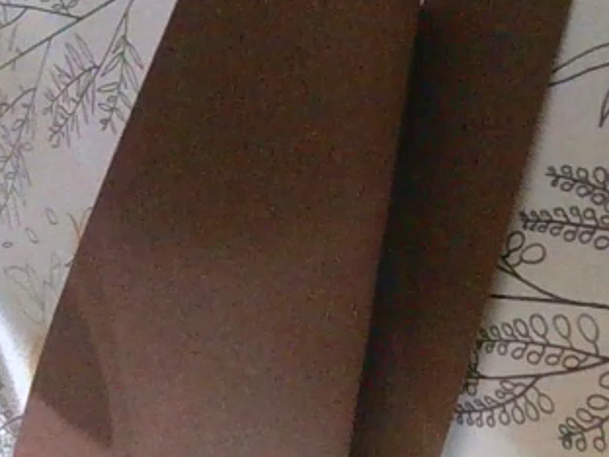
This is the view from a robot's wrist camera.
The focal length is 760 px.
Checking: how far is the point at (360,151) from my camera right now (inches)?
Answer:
4 inches.
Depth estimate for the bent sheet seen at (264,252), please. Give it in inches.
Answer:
4 inches.
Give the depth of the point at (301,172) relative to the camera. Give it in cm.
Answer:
9 centimeters.
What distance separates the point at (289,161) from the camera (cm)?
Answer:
9 centimeters.
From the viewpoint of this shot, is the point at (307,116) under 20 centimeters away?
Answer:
Yes.
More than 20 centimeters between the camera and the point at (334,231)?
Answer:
No.
